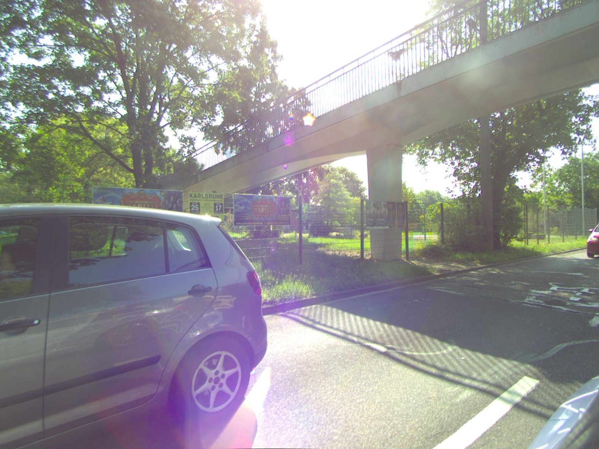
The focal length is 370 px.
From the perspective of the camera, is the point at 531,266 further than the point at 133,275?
Yes

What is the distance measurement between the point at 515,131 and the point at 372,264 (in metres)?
9.53

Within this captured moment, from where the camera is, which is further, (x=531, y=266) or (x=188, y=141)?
(x=188, y=141)

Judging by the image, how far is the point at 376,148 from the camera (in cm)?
1309

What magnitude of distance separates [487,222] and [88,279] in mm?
15131

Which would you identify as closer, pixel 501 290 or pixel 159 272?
pixel 159 272

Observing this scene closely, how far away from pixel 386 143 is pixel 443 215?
4009 millimetres

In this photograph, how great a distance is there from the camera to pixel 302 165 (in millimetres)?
16918

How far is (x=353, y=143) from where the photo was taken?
1369 cm

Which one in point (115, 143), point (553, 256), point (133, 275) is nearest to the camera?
point (133, 275)

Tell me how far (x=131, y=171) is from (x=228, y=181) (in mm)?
5158

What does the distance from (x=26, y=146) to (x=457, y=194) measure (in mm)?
18946

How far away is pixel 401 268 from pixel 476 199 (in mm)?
8920

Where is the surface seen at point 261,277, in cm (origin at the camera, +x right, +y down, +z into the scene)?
(-81, 108, 787)

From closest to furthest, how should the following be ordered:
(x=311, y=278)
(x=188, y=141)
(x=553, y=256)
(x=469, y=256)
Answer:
(x=311, y=278) → (x=469, y=256) → (x=188, y=141) → (x=553, y=256)

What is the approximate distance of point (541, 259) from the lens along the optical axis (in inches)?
545

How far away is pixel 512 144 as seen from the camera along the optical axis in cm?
1549

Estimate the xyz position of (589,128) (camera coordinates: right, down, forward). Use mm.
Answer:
(11301, -3594, 15272)

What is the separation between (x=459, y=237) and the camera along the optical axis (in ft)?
48.7

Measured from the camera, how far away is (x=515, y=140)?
15949 millimetres

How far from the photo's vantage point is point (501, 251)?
14219mm

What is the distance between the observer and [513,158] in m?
15.1

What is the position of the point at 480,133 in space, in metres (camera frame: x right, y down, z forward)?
(7.24, -3.52, 15.42)
